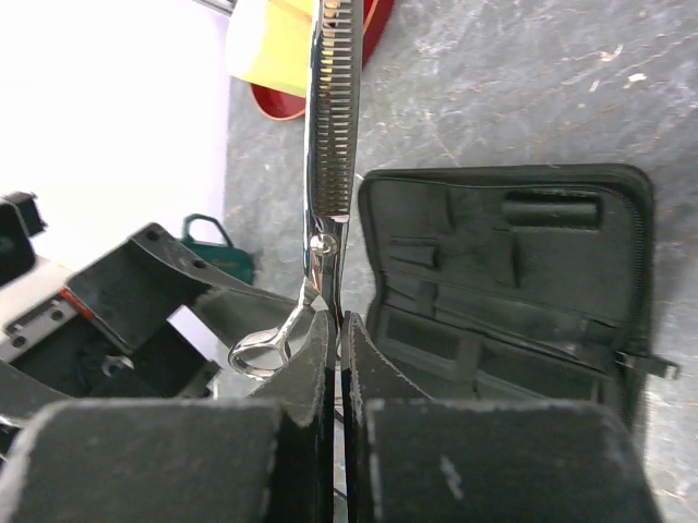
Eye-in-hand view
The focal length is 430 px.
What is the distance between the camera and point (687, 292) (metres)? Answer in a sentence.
Point (687, 292) sits 0.23 metres from the camera.
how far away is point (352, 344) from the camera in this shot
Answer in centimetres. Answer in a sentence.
The distance from the camera to point (352, 344) is 11 centimetres.
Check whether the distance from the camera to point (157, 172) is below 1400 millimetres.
Yes.
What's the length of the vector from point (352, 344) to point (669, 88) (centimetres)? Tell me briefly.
Straight-line distance, point (352, 344) to point (669, 88): 25 centimetres.
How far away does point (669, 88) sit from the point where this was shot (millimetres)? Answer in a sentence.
Along the camera's viewing axis, point (669, 88) is 238 millimetres out.
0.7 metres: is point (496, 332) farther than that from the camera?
No.
